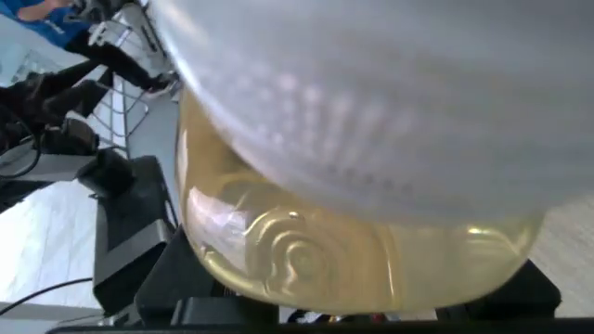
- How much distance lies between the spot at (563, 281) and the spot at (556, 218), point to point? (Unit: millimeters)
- I'd say 55 millimeters.
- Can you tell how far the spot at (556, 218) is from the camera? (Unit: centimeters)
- The depth is 26.8 centimeters.
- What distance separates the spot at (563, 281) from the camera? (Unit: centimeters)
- Approximately 24.8 centimeters.
